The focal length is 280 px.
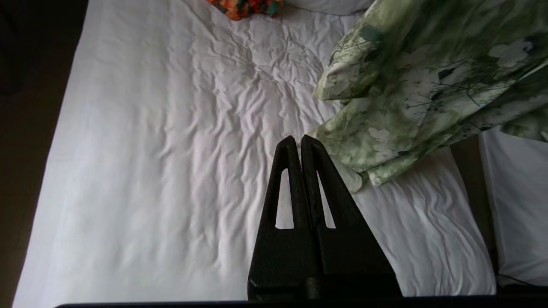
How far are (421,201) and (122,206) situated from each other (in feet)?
2.625

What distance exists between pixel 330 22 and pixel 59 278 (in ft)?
3.641

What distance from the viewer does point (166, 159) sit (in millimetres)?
654

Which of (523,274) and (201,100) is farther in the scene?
(523,274)

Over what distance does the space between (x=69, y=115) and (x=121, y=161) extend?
0.552 ft

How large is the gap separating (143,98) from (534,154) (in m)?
1.535

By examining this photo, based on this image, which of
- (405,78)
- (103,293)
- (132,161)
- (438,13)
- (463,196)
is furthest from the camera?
(463,196)

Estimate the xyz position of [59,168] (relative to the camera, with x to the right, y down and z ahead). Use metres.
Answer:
(-0.455, 0.023, 0.578)

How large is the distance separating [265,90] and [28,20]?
1.275 metres

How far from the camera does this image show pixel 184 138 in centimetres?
69.0

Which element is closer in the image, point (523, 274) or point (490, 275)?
point (490, 275)

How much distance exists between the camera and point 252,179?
700 mm

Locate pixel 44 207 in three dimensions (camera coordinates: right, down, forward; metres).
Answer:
(-0.454, 0.099, 0.540)

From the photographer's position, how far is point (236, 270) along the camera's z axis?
59.7 cm

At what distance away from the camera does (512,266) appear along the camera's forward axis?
122.2 centimetres

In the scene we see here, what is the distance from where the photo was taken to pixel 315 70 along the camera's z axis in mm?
925

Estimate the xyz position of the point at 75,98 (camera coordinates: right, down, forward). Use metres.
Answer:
(-0.475, -0.143, 0.654)

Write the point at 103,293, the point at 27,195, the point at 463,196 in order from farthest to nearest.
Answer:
the point at 27,195
the point at 463,196
the point at 103,293

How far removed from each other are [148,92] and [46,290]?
18.70 inches

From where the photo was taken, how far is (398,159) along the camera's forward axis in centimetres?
60.2

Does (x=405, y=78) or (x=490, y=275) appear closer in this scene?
(x=405, y=78)

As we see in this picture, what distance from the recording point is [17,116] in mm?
1158

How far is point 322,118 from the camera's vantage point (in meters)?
0.848
